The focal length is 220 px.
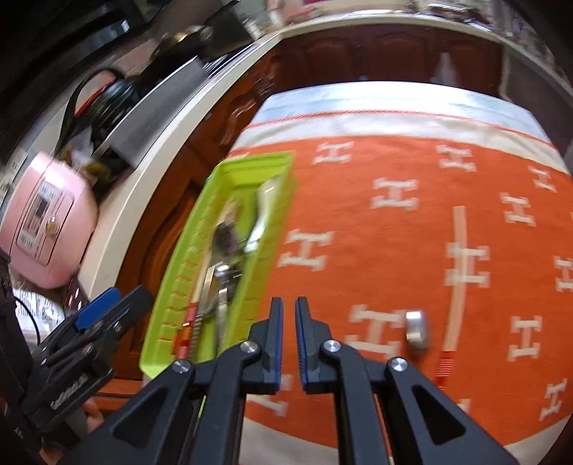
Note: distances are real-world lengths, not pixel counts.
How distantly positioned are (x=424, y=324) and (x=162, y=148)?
0.440 m

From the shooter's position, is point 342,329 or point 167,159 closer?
point 342,329

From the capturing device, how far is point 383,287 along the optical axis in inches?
7.25

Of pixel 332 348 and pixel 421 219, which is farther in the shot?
pixel 421 219

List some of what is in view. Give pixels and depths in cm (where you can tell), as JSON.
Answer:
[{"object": "chopstick", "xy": [456, 282], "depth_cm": 15.7}, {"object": "pink appliance", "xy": [47, 221]}, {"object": "orange cloth", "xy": [393, 221], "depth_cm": 20.6}]

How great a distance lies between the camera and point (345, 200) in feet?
0.781

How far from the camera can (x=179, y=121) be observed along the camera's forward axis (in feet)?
1.109

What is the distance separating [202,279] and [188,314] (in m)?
0.047

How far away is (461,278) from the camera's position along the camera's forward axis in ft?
0.510

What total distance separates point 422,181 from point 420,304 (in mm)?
140

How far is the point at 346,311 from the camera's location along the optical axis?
188mm

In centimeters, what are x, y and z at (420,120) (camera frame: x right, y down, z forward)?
(20.6, -19.5, 25.0)

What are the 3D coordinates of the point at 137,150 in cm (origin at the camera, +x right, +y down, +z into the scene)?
(-27.7, -17.8, 30.7)

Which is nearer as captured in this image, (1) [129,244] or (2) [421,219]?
(2) [421,219]

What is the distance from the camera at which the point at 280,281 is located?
0.224 metres

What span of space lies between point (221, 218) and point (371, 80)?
1.016 meters

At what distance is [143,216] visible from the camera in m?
0.310

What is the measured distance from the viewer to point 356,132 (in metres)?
0.281
